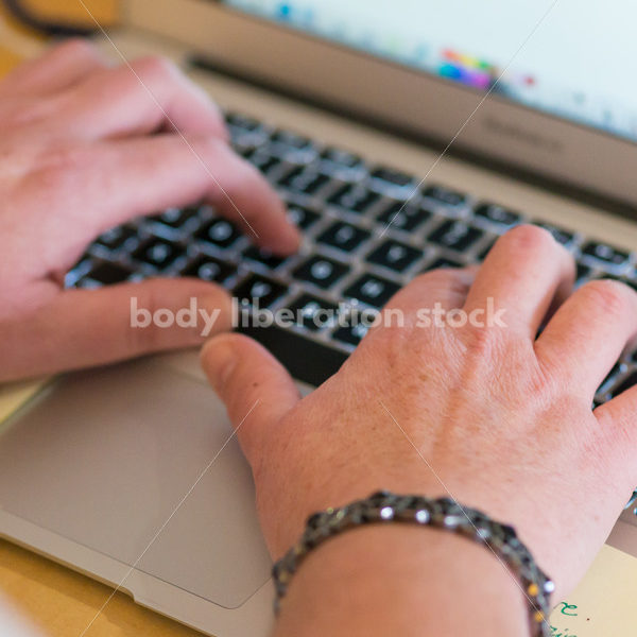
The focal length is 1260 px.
Tell which is farther away: the point at (195, 383) or the silver beaded bracelet @ (425, 518). -> the point at (195, 383)
What depth does the camera see the point at (341, 263) at (meters)? -> 0.434 m
how far is it the point at (341, 263) to the point at (195, 383)
I need it in meters. -> 0.071 m
Compute the depth of the point at (598, 183) in camera coordinates. I need it in meters. -> 0.455 m
please estimate depth for the point at (418, 226)
I need it in meters. -> 0.448 m
Measure how far the silver beaded bracelet @ (425, 518) and the point at (418, 226) are from each other. I need it in meters. -> 0.158 m
